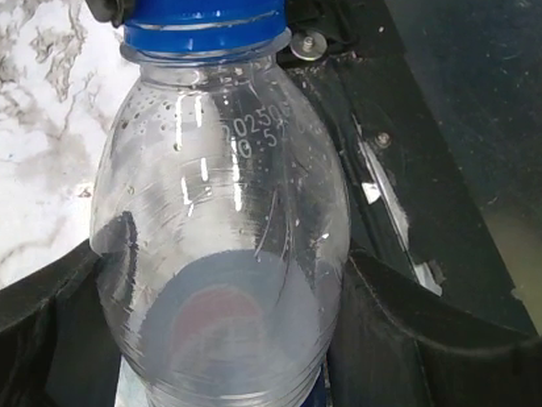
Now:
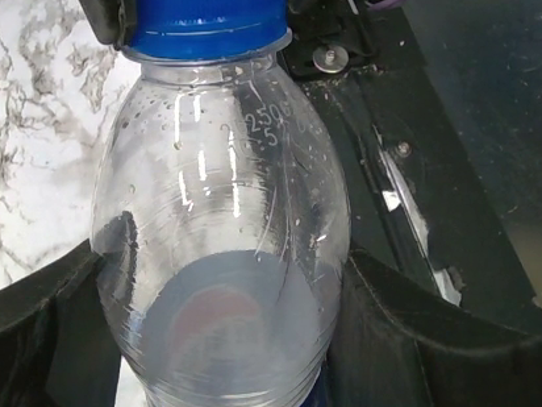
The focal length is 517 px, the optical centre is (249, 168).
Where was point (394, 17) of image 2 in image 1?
[372, 2]
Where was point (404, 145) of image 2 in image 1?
[384, 135]
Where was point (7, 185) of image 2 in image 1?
out of view
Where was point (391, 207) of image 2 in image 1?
[371, 199]
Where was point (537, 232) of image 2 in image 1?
[516, 223]
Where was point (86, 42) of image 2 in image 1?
[50, 26]
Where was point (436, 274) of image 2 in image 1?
[416, 268]
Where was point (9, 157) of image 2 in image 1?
out of view
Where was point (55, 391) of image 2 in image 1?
on the gripper
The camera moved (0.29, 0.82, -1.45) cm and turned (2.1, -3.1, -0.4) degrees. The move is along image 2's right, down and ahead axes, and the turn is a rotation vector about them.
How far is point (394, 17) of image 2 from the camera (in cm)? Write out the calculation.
Match in image 1: (372, 2)
Lens distortion: small
With the camera's turn undone = (372, 2) rotated by (-2.1, 3.1, 0.4) degrees = (402, 21)
Shift in x = 402 - 394 = 8 px, too small to triangulate
Depth ≈ 45.5 cm
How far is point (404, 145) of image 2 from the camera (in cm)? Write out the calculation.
Match in image 1: (384, 135)
Lens distortion: small
With the camera's turn undone = (384, 135) rotated by (-2.1, 3.1, 0.4) degrees = (414, 155)
Shift in x = 414 - 404 = 10 px
Pixels from centre = 414 - 249 = 165 px
Depth = (focal length * move right - pixels from centre * move ahead) / shift = (517 * 0.29 - 165 * (-1.45)) / 10 = (149.93 - (-239.25)) / 10 = 389.18 / 10 = 38.9 cm
